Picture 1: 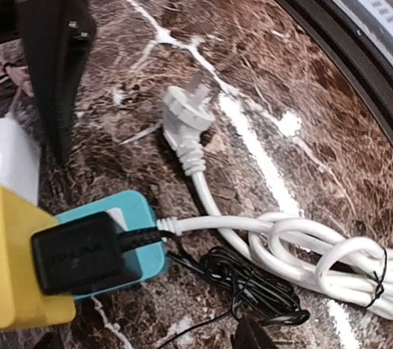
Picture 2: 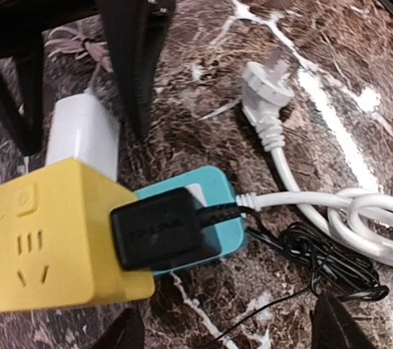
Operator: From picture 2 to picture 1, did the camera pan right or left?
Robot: right
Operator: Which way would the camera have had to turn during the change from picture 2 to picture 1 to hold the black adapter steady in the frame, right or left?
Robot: left
